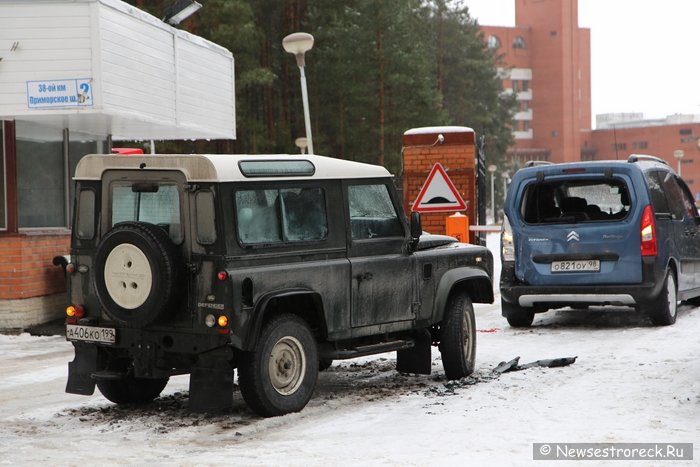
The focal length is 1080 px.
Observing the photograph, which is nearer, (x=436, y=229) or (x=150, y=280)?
(x=150, y=280)

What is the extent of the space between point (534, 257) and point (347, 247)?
4.89 m

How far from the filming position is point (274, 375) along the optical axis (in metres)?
7.80

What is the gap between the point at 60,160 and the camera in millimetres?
15758

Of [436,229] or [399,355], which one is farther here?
[436,229]

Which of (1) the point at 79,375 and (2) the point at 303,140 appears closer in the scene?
(1) the point at 79,375

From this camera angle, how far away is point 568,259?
41.7 ft

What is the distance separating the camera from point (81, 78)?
14.2m

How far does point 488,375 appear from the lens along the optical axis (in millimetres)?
9594

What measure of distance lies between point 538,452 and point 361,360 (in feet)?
15.1

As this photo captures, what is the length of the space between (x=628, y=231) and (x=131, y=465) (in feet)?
25.3

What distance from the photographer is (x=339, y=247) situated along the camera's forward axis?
8.48m

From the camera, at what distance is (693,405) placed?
781 centimetres

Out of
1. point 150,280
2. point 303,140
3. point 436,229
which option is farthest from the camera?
point 303,140

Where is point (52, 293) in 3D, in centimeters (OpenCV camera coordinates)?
(-411, 83, 1498)

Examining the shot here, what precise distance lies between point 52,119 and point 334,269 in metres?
7.77

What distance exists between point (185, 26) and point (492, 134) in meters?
40.4

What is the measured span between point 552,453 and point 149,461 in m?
2.39

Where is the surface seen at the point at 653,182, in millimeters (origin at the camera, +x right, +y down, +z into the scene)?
(3648, -613, 13023)

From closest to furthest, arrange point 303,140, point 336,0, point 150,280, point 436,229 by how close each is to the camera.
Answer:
point 150,280
point 436,229
point 303,140
point 336,0

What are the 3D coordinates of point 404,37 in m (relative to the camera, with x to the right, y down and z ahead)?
(2.47, -8.88, 49.06)

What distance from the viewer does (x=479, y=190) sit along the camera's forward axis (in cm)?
2028

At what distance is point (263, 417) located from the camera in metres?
7.81
